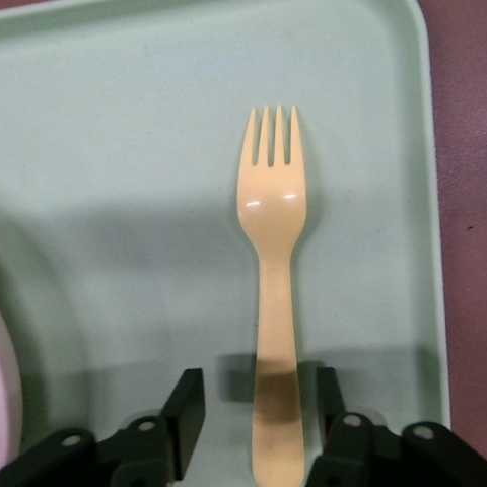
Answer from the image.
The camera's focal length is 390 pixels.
**Side of the tray seen at 103,111 with respect to the end effector: left or right? Tell me briefly.**
Going by the photo, left.

**Is it an upward or downward move in the gripper's image to point at the fork? Tell me briefly.**
In the picture, up.

**Work out how far left or right the fork is from the claw. Answer in a sentence.**
I'd say 0.005 m right.

